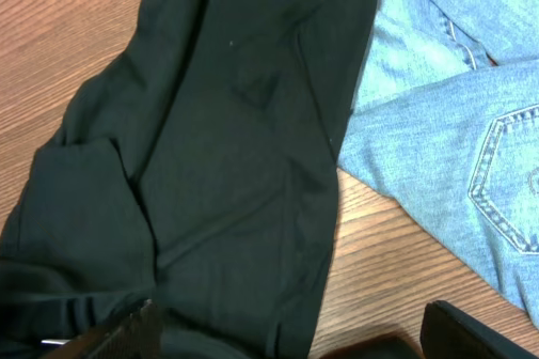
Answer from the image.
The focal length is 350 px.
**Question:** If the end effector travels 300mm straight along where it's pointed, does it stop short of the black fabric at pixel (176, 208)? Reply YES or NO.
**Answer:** NO

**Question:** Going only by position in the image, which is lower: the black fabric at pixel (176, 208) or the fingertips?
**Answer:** the fingertips

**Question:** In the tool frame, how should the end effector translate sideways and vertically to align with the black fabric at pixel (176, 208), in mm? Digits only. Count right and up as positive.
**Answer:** -111, -83

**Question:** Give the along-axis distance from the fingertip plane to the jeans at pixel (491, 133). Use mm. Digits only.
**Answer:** 203

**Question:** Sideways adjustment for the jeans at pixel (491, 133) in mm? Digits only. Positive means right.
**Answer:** +162

